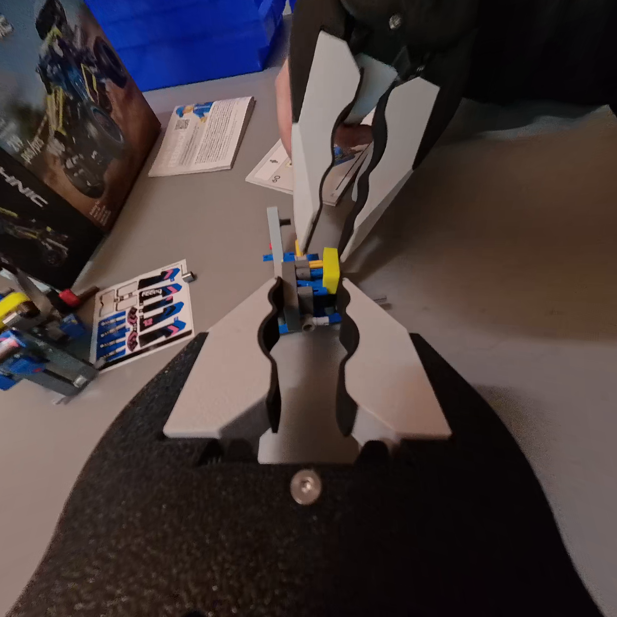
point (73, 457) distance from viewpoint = 0.17 m.
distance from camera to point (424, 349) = 0.09 m.
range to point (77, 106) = 0.24 m.
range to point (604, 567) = 0.11 m.
